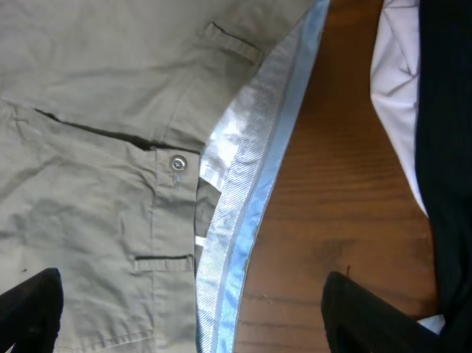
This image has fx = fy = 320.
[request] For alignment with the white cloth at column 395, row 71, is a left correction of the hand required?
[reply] No
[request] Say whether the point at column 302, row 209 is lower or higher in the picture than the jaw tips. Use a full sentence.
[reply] In the picture, the point at column 302, row 209 appears higher than the jaw tips.
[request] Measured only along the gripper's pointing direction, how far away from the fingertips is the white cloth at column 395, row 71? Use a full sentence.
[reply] Looking down the gripper's axis, the fingertips are behind the white cloth at column 395, row 71 by 7.7 inches.
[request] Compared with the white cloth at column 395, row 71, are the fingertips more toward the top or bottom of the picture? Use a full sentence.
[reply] The fingertips are nearer the bottom of the picture than the white cloth at column 395, row 71.
